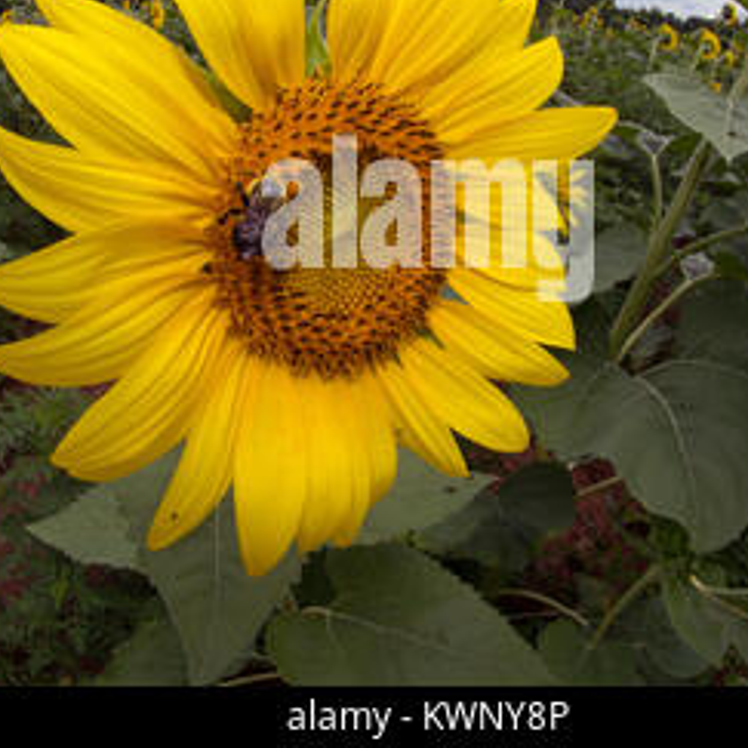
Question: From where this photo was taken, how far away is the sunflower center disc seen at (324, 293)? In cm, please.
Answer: 31.4 centimeters

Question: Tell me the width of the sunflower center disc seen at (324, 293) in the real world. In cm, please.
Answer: 6.0 centimeters

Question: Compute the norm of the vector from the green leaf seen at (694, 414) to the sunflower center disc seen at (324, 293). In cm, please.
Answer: 20.5 centimeters

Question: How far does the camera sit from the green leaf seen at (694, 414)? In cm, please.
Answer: 45.3 centimeters

